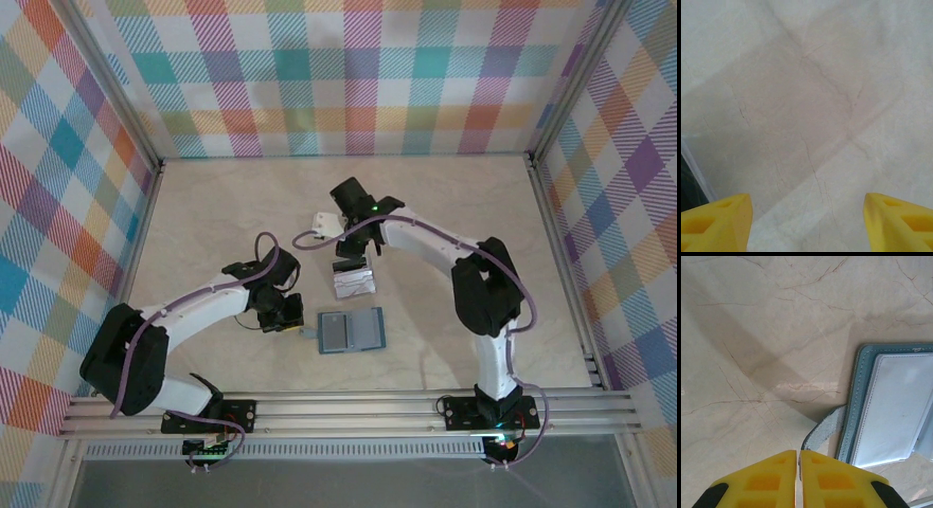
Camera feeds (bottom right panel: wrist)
Which way to the card holder at pixel x=905, y=406 from the tool tip, left or right?
Options: right | left
right
Distance from the jaw tips to the card holder at pixel x=905, y=406 along the approach axis?
Options: 0.035 m | 0.053 m
0.053 m
